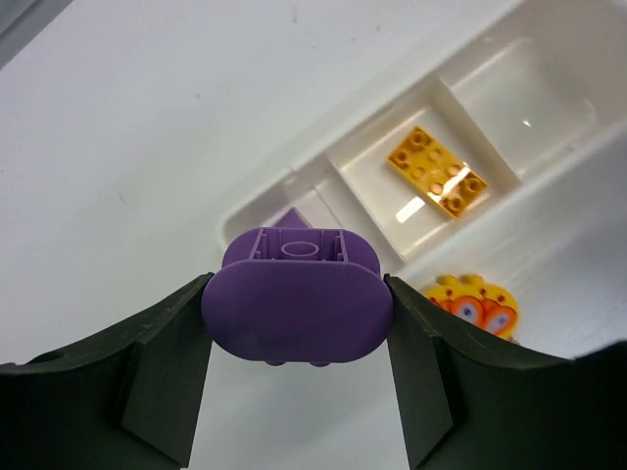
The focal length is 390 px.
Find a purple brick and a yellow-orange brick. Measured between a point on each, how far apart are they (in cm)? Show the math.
Purple brick: at (297, 308), depth: about 12.3 cm
Yellow-orange brick: at (438, 174), depth: about 25.5 cm
Gap across the image: about 10.8 cm
Depth gap = 25.5 - 12.3 = 13.2 cm
Distance = sqrt(gap across the image^2 + depth gap^2) = sqrt(10.8^2 + 13.2^2) = 17.1 cm
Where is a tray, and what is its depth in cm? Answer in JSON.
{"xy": [534, 98], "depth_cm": 26.4}
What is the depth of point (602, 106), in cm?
25.9
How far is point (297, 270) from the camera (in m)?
0.120
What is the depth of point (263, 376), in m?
0.301
